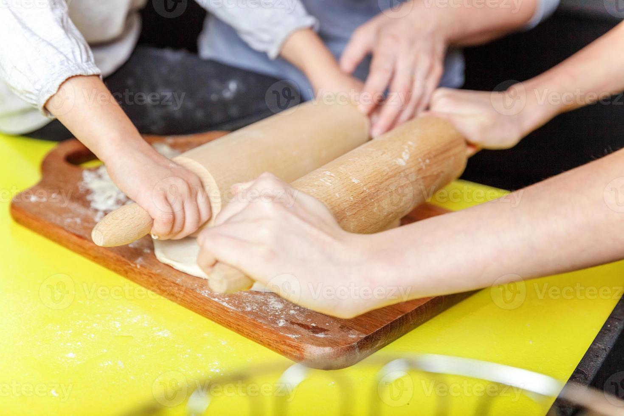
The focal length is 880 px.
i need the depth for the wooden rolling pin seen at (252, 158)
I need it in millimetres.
Approximately 869 millimeters.

